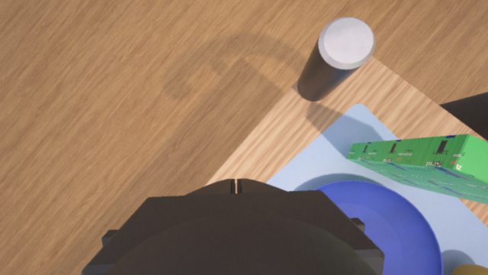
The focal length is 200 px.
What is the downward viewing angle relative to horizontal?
83°.
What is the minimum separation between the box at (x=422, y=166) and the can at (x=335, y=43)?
8.3 centimeters.
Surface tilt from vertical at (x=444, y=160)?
0°.
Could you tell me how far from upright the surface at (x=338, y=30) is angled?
90°.
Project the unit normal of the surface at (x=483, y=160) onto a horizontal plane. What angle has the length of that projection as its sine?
0°.
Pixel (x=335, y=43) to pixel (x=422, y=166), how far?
13.0 centimeters.
